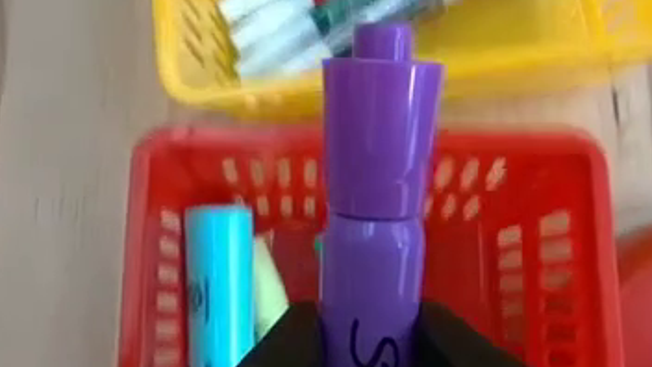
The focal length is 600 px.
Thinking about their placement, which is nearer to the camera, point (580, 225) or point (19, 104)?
point (580, 225)

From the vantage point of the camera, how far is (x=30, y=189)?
195 millimetres

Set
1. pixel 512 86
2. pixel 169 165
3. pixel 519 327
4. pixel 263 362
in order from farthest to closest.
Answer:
pixel 512 86 > pixel 519 327 > pixel 169 165 > pixel 263 362

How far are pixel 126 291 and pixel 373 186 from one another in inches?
2.90

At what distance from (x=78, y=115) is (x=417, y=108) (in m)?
0.150

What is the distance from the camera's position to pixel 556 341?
0.154 meters

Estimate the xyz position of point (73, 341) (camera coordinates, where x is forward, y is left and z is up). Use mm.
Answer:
(185, 80, -50)

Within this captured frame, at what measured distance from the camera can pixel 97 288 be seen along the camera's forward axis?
189mm

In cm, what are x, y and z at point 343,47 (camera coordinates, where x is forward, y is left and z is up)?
(18.4, -0.5, 4.1)

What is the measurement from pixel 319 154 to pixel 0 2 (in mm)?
139

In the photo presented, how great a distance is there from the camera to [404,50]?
0.089 metres

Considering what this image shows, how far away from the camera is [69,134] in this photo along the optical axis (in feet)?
0.656

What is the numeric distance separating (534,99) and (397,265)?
0.138 meters

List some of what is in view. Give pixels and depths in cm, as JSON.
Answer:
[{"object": "light blue marker", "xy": [221, 304], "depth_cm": 15.5}, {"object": "purple marker", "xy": [369, 240], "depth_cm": 9.0}, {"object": "red bin", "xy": [560, 288], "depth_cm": 15.3}]

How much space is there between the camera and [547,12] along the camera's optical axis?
213 millimetres

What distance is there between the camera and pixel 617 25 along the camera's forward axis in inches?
7.92

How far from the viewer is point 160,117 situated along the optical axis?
20.2cm

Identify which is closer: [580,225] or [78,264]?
[580,225]
